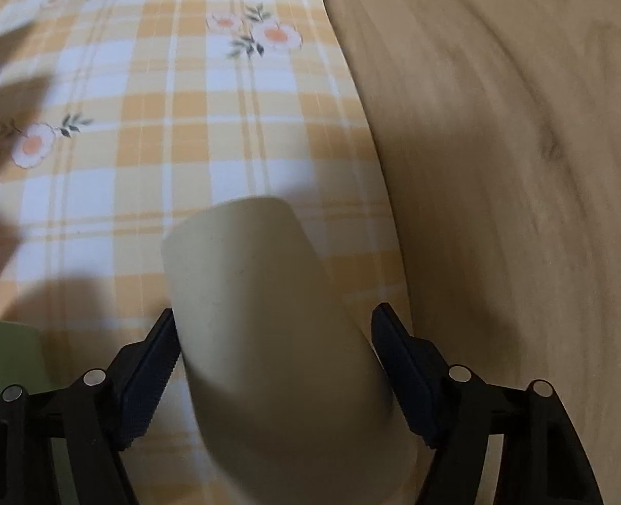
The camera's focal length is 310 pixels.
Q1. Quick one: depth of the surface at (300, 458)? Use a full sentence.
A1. The surface at (300, 458) is at a depth of 74 mm.

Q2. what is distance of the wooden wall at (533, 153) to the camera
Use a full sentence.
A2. From the viewpoint of this photo, the wooden wall at (533, 153) is 91 mm away.

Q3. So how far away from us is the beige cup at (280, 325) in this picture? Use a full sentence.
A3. The camera is separated from the beige cup at (280, 325) by 87 mm.

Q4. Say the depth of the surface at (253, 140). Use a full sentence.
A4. From where the picture was taken, the surface at (253, 140) is about 158 mm away.

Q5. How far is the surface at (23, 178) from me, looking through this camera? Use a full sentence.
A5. The depth of the surface at (23, 178) is 110 mm.

